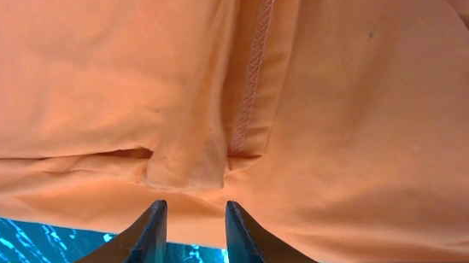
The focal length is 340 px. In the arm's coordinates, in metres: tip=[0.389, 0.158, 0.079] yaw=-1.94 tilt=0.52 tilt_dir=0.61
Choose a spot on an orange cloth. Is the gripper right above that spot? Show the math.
Orange cloth: at (293, 87)
Where the gripper would land: (219, 174)
Error right in the image ≈ 0.027 m
Error up in the image ≈ 0.041 m
Image right, in the arm's axes = (cos(yaw), sin(yaw)) = (cos(-1.94), sin(-1.94)) = (-0.361, -0.933)
Image up, in the arm's axes = (-sin(yaw), cos(yaw)) = (0.933, -0.361)
Move = error right × image right + error up × image up = 0.027 × (-0.361, -0.933) + 0.041 × (0.933, -0.361) = (0.029, -0.040) m
Goal = tip + move = (0.389, 0.158) + (0.029, -0.040) = (0.418, 0.118) m
Distance to move = √(0.029² + (-0.040)²) = 0.049 m
Lined up (within 0.02 m)? 0.049 ≥ 0.02, so no
